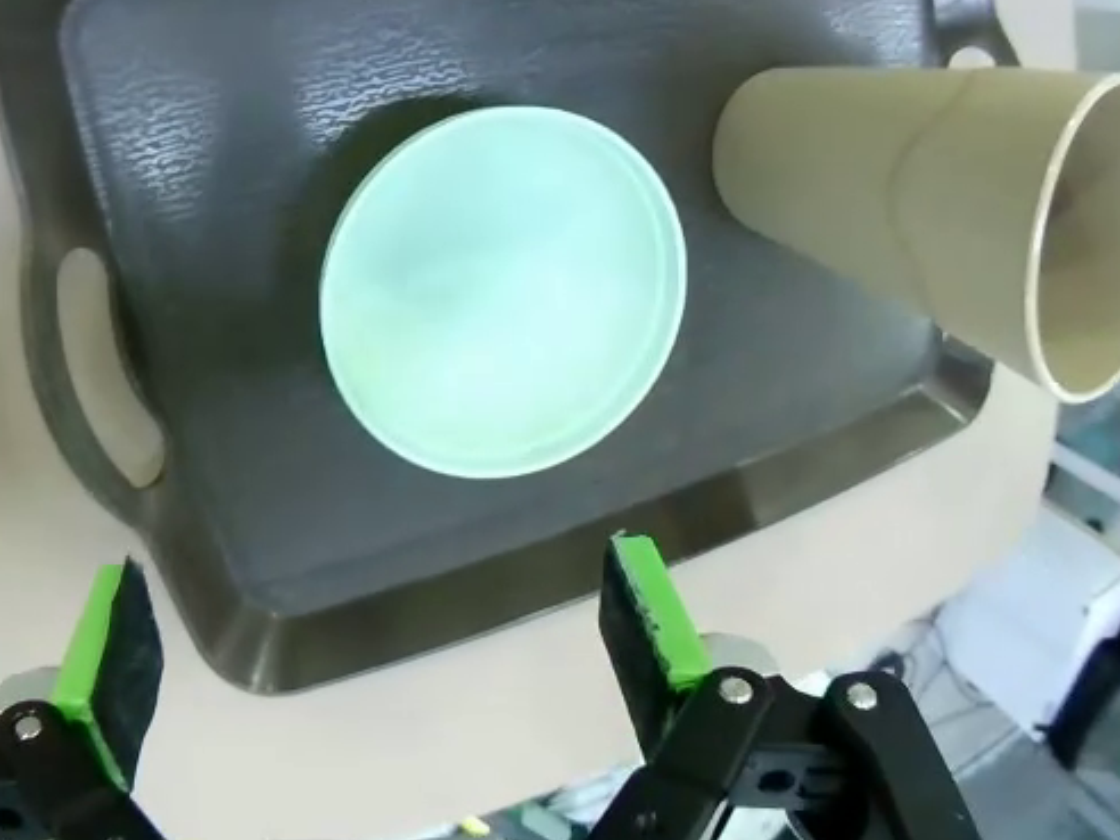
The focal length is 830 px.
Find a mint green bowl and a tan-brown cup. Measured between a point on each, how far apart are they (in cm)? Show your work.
Mint green bowl: pixel (506, 269), depth ≈ 24.7 cm
Tan-brown cup: pixel (1007, 196), depth ≈ 15.6 cm
Gap across the image ≈ 11.0 cm
Depth gap = 24.7 - 15.6 = 9.1 cm
Total distance = √(gap across the image² + depth gap²) = √(11.0² + 9.1²) = 14.3 cm
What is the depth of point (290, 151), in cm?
26.1
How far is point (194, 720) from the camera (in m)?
0.328
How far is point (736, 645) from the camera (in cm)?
10.8
